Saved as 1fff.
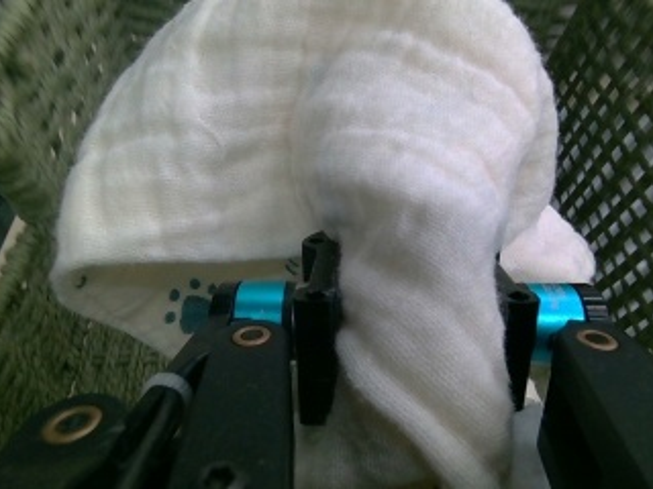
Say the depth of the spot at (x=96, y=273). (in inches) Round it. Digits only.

5

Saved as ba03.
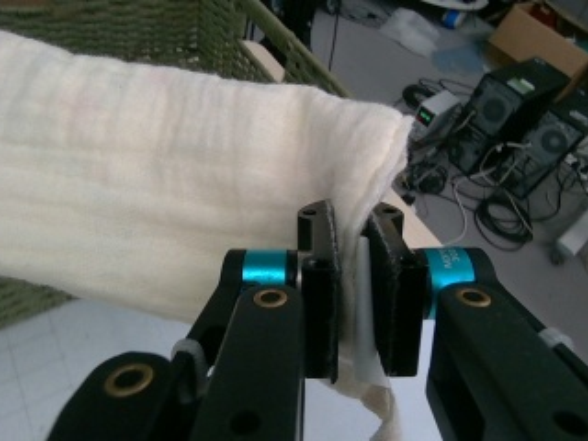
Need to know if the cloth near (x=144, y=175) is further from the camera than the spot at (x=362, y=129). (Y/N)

Y

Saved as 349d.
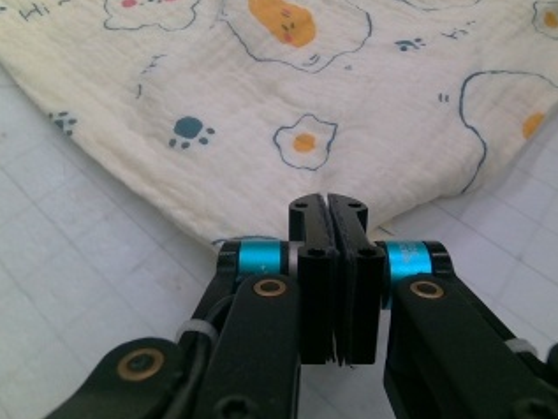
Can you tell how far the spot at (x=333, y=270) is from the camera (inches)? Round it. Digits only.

3

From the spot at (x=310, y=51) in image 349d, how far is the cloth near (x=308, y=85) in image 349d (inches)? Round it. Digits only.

1

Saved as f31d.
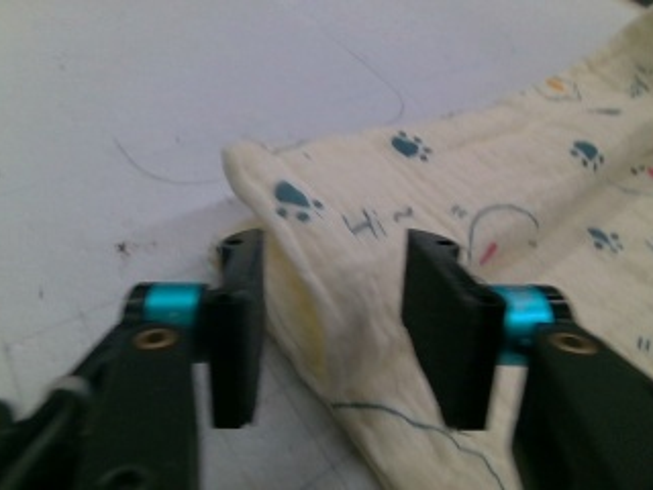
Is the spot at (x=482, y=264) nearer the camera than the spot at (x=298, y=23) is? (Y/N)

Y

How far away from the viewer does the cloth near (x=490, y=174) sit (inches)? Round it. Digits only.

7

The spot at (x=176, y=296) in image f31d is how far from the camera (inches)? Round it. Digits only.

3

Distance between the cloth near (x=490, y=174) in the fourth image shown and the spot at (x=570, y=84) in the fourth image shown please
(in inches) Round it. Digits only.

4

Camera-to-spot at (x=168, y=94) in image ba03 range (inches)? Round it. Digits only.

6

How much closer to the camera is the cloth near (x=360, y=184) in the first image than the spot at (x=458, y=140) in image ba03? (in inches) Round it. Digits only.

56

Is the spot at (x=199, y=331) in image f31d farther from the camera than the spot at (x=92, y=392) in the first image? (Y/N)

N

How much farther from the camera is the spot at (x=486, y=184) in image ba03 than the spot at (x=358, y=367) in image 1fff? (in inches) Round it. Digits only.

57

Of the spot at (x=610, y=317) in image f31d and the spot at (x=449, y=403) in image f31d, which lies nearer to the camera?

spot at (x=449, y=403) in image f31d

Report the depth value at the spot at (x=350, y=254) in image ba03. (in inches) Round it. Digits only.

4

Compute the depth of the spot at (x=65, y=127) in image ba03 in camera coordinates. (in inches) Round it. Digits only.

6

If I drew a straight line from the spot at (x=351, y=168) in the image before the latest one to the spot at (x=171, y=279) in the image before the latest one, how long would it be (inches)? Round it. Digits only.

3

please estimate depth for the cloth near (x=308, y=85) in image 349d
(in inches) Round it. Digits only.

7

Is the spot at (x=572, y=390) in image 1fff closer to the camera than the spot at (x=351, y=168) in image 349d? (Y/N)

Y

